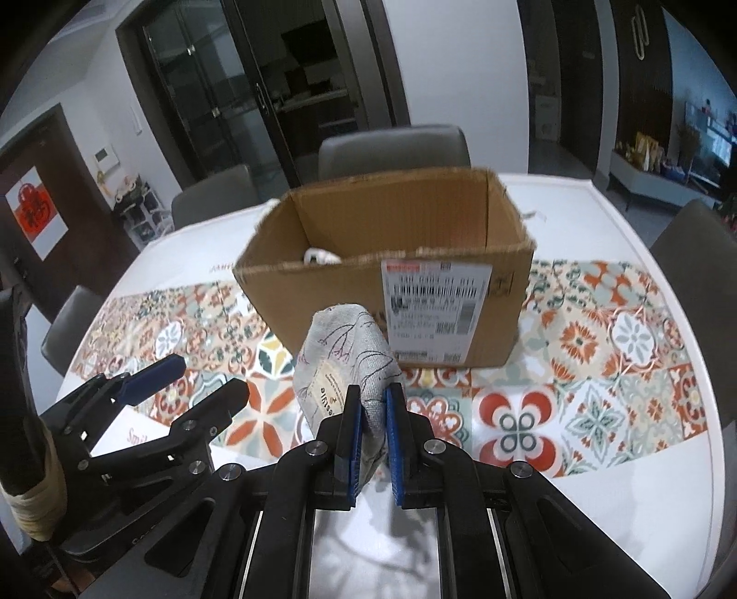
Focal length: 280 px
Looking through the camera, the spot at (441, 355) is about 10.3 inches away.
The camera is separated from the spot at (189, 422) by 3.9 inches.
In camera coordinates, the spot at (179, 189) has a depth of 59.1 inches.
